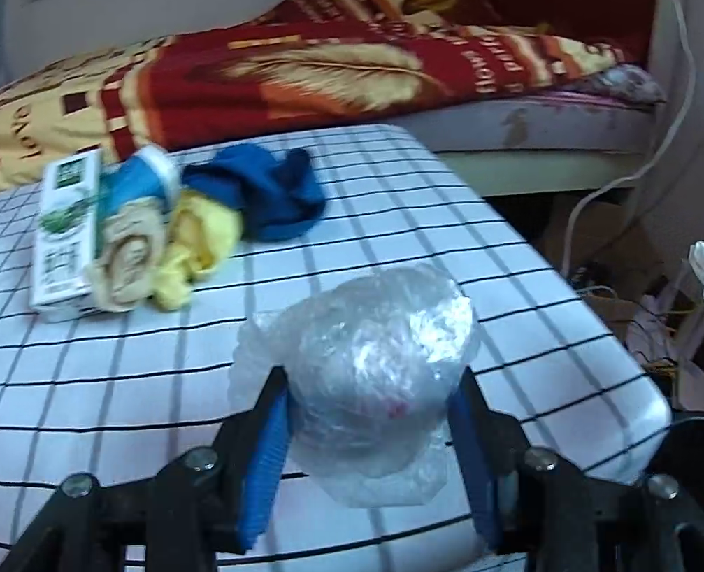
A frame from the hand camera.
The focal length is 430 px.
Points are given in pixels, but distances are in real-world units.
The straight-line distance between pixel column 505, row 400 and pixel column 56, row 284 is twenty-nine centimetres.
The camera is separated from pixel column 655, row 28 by sixty-seven centimetres.
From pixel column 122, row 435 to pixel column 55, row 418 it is five centimetres.
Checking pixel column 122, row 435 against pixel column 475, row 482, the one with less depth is pixel column 475, row 482.
